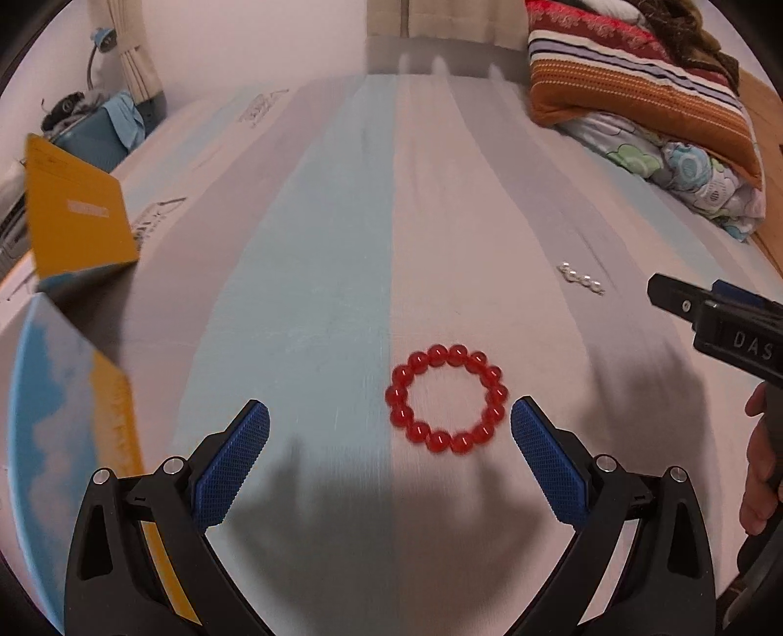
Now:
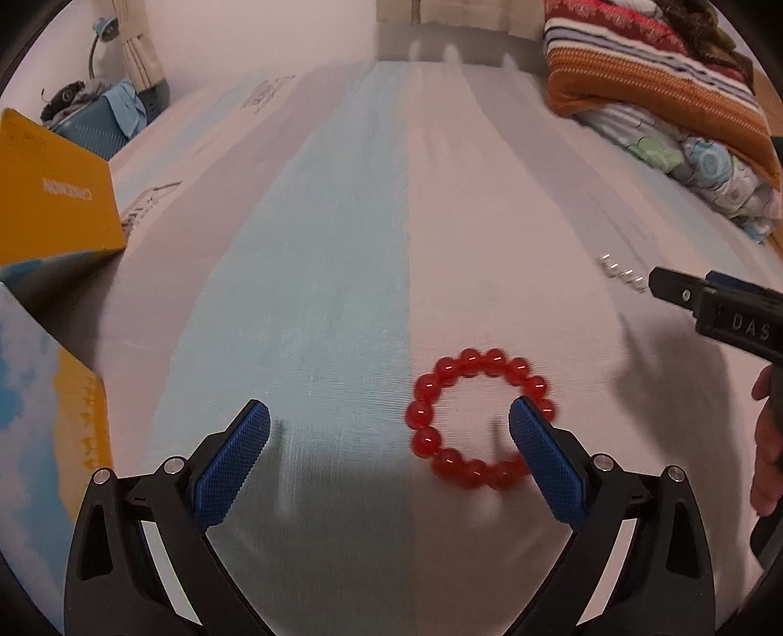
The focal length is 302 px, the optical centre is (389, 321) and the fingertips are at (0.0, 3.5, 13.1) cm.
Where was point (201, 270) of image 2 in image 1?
[214, 281]
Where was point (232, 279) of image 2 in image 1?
[242, 289]
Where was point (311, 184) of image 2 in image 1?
[308, 201]
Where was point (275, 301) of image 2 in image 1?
[280, 308]
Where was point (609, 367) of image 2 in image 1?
[563, 367]
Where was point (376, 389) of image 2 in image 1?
[363, 383]
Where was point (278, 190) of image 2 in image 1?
[278, 207]
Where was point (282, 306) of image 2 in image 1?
[286, 313]
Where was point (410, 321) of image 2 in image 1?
[390, 322]
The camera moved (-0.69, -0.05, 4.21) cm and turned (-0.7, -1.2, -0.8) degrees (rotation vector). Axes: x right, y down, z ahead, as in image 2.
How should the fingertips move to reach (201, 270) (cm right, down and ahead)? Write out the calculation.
In image 1: (214, 281)
Lens distortion: too large to triangulate
Depth by eye ≈ 20.2 cm
Right of the camera ≈ -14.8 cm
Down from the camera ≈ -4.1 cm
Offset = (right, down, depth) − fingertips = (-14.8, -4.1, 20.2) − (0.0, 3.5, 13.1) = (-14.8, -7.6, 7.1) cm
Is that point where the fingertips would close? no
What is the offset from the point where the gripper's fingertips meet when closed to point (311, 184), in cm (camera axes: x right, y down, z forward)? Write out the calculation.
In image 1: (308, 201)
Lens distortion: too large to triangulate
Depth by eye ≈ 27.4 cm
Right of the camera ≈ -7.8 cm
Down from the camera ≈ -13.8 cm
Offset = (right, down, depth) − fingertips = (-7.8, -13.8, 27.4) − (0.0, 3.5, 13.1) = (-7.8, -17.3, 14.3) cm
Is that point where the fingertips would close? no
